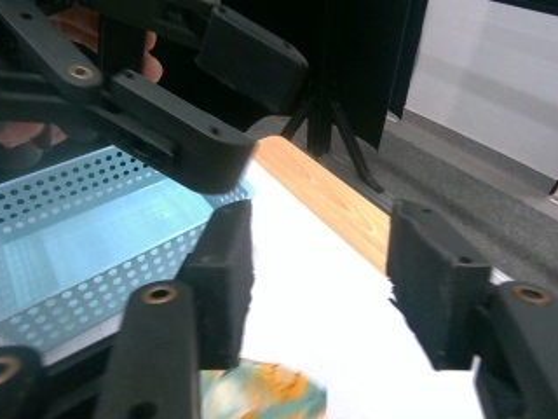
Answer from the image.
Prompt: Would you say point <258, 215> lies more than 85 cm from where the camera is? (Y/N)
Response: N

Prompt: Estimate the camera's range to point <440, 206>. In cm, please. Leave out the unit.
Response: 145.6

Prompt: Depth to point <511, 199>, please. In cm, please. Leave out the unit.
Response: 146.8

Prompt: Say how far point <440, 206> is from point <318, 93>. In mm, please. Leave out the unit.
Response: 656

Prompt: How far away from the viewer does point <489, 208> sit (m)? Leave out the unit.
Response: 1.436

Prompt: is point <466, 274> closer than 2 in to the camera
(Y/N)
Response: N

